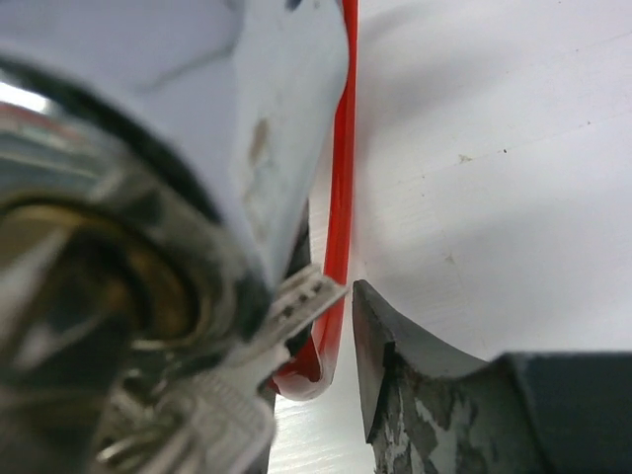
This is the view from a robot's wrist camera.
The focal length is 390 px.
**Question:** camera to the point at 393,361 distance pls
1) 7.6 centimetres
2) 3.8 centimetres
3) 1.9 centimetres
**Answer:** 1) 7.6 centimetres

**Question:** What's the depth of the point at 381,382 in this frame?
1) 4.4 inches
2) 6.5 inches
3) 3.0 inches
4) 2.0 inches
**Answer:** 3) 3.0 inches

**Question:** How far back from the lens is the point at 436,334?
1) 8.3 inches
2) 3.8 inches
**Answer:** 1) 8.3 inches

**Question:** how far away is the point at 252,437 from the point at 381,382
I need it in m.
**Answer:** 0.029 metres.

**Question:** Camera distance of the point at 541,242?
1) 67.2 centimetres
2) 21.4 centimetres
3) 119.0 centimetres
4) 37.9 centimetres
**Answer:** 2) 21.4 centimetres

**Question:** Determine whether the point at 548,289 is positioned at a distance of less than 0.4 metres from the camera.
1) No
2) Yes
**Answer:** 2) Yes

